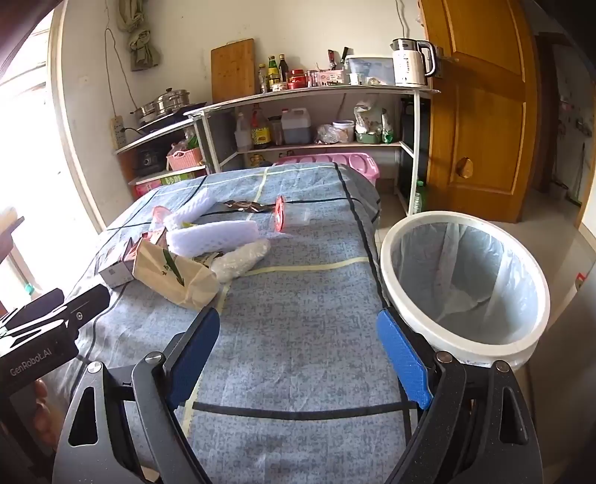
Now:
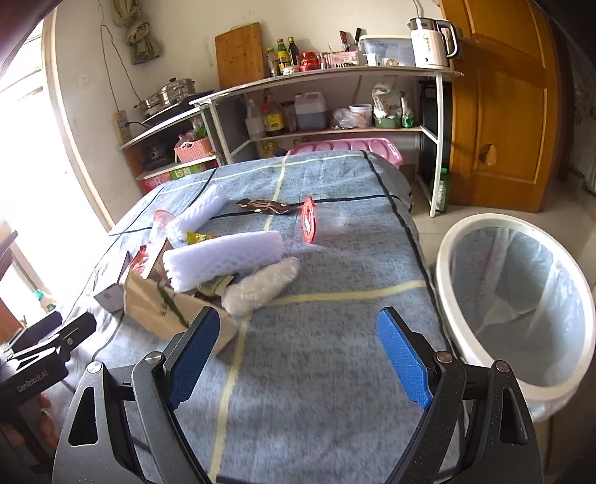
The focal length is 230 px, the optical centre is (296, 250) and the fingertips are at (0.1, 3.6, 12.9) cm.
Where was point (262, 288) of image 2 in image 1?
[240, 260]
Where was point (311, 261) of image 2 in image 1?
[280, 244]
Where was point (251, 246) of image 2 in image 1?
[234, 230]
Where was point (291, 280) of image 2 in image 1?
[263, 256]
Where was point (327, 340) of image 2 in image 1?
[286, 296]
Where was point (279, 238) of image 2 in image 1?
[256, 227]
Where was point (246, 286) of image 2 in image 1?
[228, 258]
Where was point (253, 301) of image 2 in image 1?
[233, 269]
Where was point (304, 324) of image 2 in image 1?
[270, 286]
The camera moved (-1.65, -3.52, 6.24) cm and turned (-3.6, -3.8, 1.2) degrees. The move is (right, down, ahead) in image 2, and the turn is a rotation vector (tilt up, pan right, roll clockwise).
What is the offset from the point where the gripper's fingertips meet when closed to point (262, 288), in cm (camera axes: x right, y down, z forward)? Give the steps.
In image 1: (240, 260)
Lens distortion: small
With the camera's turn undone = (240, 260) rotated by (3.6, 3.8, -1.2) degrees = (256, 246)
Disparity in y = 246 − 288 = -42 px
Pixels from centre = 246 − 250 = -4 px
Depth = (focal length × move down − pixels from centre × move ahead) / disparity = (230 × (-3.52) − (-4) × 6.24) / (-42) = (-809.6 − (-24.96)) / (-42) = -784.64 / (-42) = 18.7 cm
Right of the camera = (x − centre x) × depth / focal length = (262 − 296) × 18.7 / 230 = -2.8 cm
Down from the camera = (y − centre y) × depth / focal length = (288 − 250) × 18.7 / 230 = 3.1 cm
From the fingertips = (right, down, depth) − fingertips = (-2.8, 3.1, 18.7) − (0.1, 3.6, 12.9) = (-2.9, -0.5, 5.8) cm
Would the fingertips close on that exact spot? no
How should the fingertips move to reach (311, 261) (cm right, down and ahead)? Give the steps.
In image 1: (280, 244)
Lens distortion: small
With the camera's turn undone = (280, 244) rotated by (3.6, 3.8, -1.2) degrees = (295, 230)
Disparity in y = 230 − 261 = -31 px
Pixels from centre = 230 − 250 = -20 px
Depth = (focal length × move down − pixels from centre × move ahead) / disparity = (230 × (-3.52) − (-20) × 6.24) / (-31) = (-809.6 − (-124.8)) / (-31) = -684.8 / (-31) = 22.1 cm
Right of the camera = (x − centre x) × depth / focal length = (311 − 296) × 22.1 / 230 = 1.4 cm
Down from the camera = (y − centre y) × depth / focal length = (261 − 250) × 22.1 / 230 = 1.1 cm
From the fingertips = (right, down, depth) − fingertips = (1.4, 1.1, 22.1) − (0.1, 3.6, 12.9) = (1.3, -2.5, 9.2) cm
Would the fingertips close on that exact spot? no
